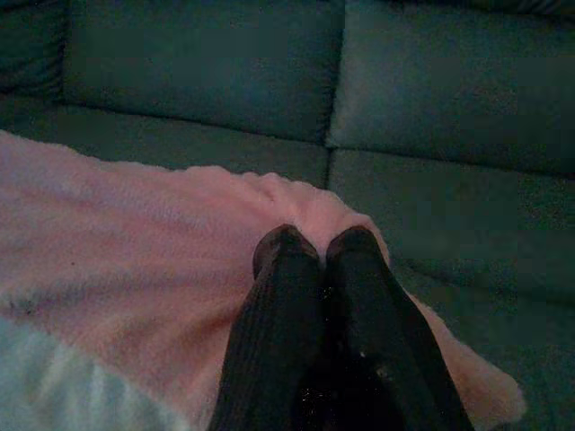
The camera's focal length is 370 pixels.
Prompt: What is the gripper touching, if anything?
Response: A pink fleece blanket.

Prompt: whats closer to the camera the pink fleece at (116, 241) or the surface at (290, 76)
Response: pink fleece at (116, 241)

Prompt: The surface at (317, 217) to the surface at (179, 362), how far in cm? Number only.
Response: 5.0

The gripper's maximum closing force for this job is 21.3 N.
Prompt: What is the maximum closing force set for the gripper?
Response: The maximum closing force is 21.3 N.

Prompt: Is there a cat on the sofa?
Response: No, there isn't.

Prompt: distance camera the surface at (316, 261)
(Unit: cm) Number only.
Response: 7.7

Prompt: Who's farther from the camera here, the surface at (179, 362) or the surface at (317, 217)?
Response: surface at (317, 217)

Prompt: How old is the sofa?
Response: I can't tell the sofa's age from a photo.

